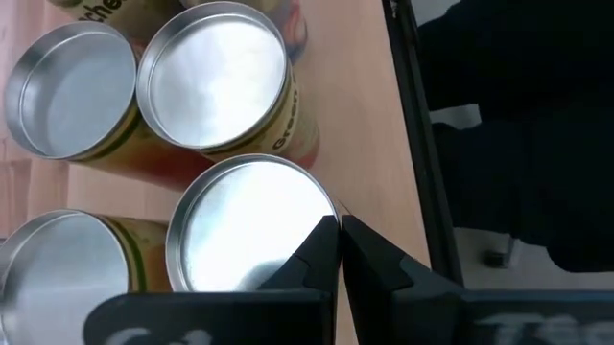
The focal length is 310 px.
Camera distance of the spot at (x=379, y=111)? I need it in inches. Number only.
8.4
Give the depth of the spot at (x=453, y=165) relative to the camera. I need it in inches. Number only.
16.3
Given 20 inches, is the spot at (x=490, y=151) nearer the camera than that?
Yes.
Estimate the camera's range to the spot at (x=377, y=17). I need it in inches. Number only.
9.1
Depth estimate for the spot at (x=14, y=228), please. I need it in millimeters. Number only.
295
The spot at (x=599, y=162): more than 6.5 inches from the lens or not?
Yes.
